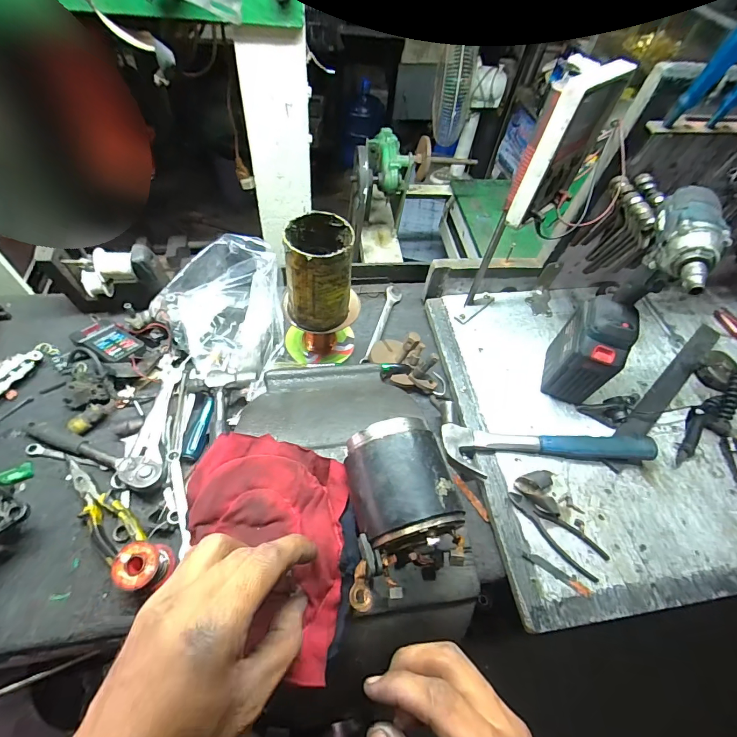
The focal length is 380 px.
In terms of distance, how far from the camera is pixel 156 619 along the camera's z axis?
191mm

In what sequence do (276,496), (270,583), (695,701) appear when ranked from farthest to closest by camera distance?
(695,701)
(276,496)
(270,583)

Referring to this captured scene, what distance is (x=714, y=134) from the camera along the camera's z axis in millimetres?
565

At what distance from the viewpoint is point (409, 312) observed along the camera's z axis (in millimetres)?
830

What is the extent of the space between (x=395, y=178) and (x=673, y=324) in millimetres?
696

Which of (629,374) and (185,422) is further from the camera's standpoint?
(629,374)

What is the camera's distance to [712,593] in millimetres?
535

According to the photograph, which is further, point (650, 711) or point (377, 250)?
point (650, 711)

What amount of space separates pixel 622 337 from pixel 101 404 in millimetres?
798

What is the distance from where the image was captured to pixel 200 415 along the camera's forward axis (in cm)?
62.0

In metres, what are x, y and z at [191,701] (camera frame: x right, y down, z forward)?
(-0.082, 0.154, 0.177)

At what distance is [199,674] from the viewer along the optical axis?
0.178 m

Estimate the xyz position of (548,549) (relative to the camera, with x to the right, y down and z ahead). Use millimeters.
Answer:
(257, 257, 545)

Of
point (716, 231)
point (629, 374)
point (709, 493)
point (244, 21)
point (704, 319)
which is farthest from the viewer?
point (704, 319)

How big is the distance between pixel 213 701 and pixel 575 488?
1.900ft

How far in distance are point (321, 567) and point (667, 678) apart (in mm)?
1739

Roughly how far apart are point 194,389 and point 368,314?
0.372 m

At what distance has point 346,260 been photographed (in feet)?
1.309

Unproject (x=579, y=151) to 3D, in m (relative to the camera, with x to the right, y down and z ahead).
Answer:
(0.289, -0.298, 0.526)

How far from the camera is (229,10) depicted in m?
0.483

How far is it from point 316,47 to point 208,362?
230.8 centimetres

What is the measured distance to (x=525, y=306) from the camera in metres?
0.814

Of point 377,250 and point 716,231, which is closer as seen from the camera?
point 716,231
